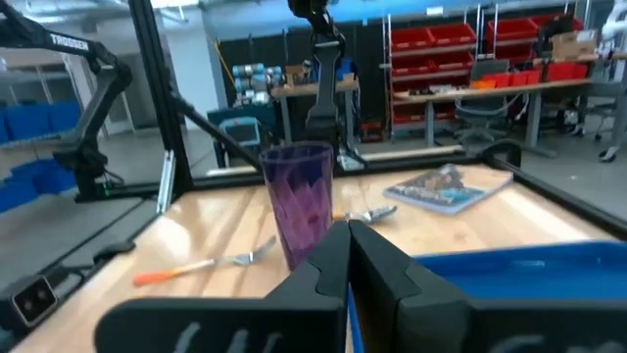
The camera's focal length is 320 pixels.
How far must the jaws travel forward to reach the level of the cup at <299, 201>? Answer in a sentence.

That'd be 0.234 meters.

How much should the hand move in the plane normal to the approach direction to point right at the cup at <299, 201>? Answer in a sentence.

It's 0.029 meters to the left and 0.097 meters down in the gripper's frame.

